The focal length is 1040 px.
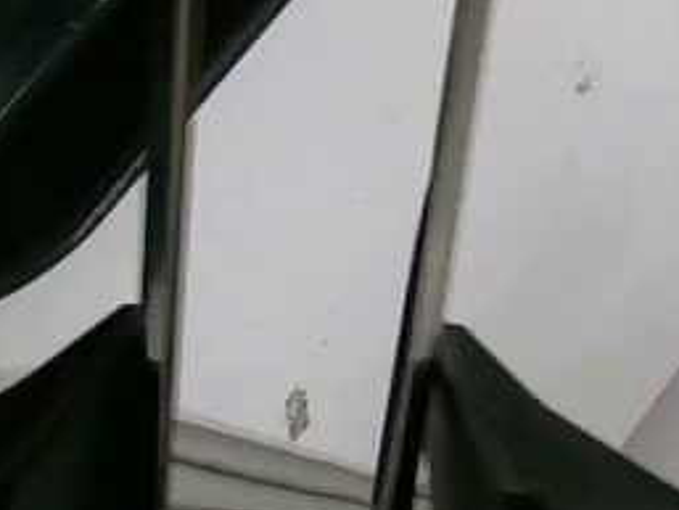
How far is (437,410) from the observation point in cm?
13.1

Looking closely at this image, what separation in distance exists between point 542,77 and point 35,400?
0.296 meters

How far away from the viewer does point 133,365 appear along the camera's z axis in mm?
138

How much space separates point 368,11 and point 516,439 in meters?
0.196

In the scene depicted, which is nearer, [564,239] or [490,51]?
[490,51]

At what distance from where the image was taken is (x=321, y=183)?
0.994 ft

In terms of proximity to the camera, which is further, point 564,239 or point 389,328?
point 564,239

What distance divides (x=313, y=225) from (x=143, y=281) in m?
0.068

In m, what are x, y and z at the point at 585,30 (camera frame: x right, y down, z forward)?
(0.090, -0.083, 0.379)

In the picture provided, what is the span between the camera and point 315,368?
0.368m

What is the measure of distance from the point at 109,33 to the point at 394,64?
0.368ft

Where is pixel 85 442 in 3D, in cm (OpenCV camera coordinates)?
(-2.7, 2.0, 11.3)

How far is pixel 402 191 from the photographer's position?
0.343 metres

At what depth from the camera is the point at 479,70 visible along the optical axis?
336 millimetres

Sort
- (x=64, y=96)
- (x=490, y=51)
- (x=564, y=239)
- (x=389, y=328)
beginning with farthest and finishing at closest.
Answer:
(x=564, y=239)
(x=389, y=328)
(x=490, y=51)
(x=64, y=96)

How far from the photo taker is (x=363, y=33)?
0.278 meters

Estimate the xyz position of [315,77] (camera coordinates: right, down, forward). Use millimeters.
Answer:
(-6, -47, 274)

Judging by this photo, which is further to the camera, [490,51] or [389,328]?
[389,328]

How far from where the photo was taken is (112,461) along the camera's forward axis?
126mm

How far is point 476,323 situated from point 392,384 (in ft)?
0.180

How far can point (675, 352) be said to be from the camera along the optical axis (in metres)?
0.819

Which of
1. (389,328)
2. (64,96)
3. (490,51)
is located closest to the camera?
(64,96)
